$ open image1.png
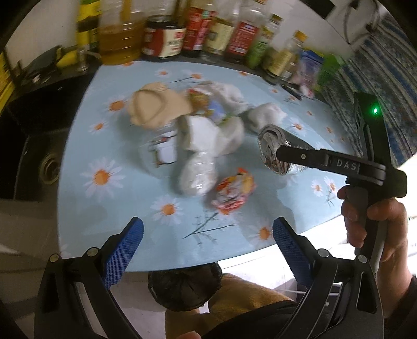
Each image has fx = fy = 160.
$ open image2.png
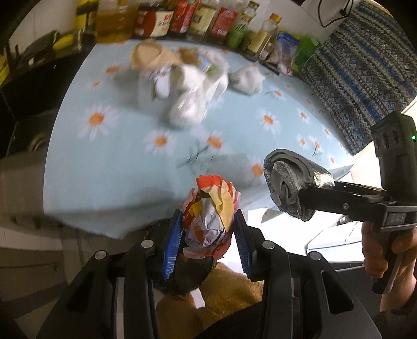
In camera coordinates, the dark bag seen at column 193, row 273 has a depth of 45.9 cm.
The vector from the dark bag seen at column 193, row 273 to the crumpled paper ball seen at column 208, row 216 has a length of 47.7 cm.
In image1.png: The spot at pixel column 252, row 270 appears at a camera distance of 102.8 cm.
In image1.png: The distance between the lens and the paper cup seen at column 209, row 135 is 20.5 cm.
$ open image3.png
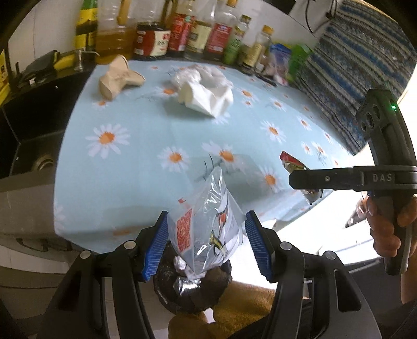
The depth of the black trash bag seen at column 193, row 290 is 43.0 cm.
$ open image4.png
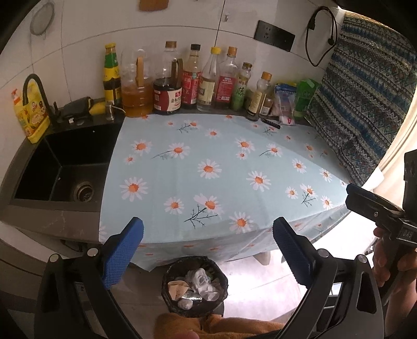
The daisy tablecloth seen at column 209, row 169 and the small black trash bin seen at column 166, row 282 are 44.5 cm apart.
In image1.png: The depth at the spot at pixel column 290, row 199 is 25.9 cm.
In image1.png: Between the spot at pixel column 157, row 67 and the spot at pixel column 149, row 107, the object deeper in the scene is the spot at pixel column 157, row 67.
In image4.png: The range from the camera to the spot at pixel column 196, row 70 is 45.3 cm.
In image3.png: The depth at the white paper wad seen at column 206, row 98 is 22.7 cm.
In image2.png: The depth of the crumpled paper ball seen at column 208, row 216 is 9.4 cm.
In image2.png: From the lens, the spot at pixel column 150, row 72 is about 15.3 cm away.
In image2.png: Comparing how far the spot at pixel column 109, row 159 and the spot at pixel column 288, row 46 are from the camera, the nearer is the spot at pixel column 109, row 159.
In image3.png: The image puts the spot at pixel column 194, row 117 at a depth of 25.7 cm.
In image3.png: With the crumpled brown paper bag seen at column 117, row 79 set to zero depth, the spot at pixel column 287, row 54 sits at 27.7 cm.
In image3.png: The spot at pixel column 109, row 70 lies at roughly 18.5 cm from the camera.
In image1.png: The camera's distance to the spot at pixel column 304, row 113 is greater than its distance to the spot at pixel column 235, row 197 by 21.0 cm.
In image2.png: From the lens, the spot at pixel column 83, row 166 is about 14.8 cm away.
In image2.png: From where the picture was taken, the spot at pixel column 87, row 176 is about 14.6 cm away.
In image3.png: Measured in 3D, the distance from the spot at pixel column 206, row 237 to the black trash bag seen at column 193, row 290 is 48.0 cm.
